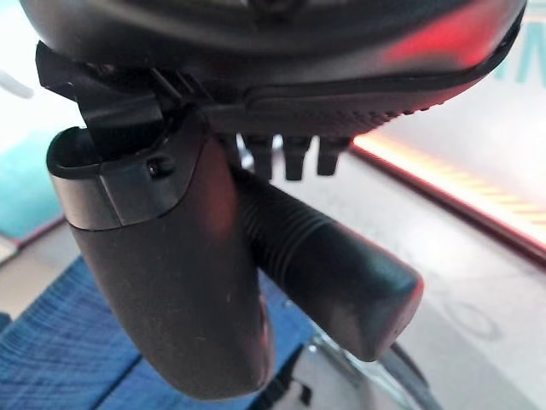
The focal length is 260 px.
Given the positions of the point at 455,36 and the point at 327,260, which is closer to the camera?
the point at 455,36

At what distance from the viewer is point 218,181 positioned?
6.6 cm

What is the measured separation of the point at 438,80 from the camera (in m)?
0.06

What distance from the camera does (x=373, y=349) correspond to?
63 mm

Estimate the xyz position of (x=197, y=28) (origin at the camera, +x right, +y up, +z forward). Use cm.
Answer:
(-1.3, 3.2, 4.4)

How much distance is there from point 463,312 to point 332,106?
0.71 metres

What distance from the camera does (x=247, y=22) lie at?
1.74 inches

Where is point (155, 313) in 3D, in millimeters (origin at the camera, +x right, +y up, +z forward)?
(-29, -25, 66)

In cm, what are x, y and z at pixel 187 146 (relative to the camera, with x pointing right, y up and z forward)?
(-1.9, 1.5, 5.7)

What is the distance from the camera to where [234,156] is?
0.341ft

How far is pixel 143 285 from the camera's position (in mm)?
62

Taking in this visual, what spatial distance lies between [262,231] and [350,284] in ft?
0.10

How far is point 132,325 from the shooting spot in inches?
2.70

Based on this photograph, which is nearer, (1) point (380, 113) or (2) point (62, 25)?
(2) point (62, 25)

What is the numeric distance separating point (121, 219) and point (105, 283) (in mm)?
19

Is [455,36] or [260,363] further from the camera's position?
[260,363]

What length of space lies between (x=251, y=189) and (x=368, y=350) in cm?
5.7

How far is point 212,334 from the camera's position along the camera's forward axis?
7.2 centimetres

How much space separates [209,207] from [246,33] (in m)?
0.04

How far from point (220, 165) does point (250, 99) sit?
0.02 metres

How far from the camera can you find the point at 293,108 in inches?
2.50
